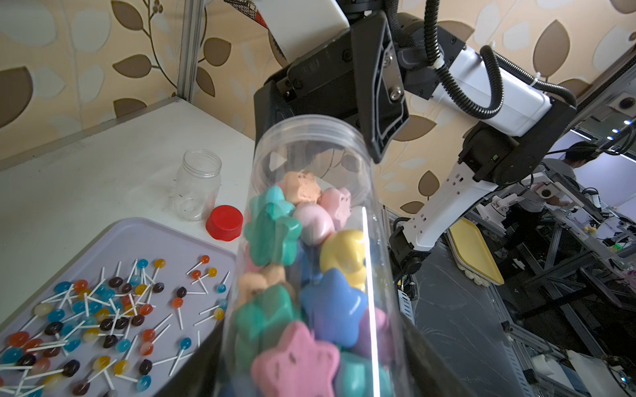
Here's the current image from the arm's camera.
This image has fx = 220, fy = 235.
Would the tray at (135, 239) get closer to the centre if the camera's view shifted left?
1. no
2. yes
-> 2
In the camera's view, would moving the gripper a little to the left bring it sideways nearer to the jar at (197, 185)?
1. no
2. yes
-> 2
Moving sideways, through which edge could the jar leave the frame after the shorter trip: left or right?
1. right
2. left
-> 2
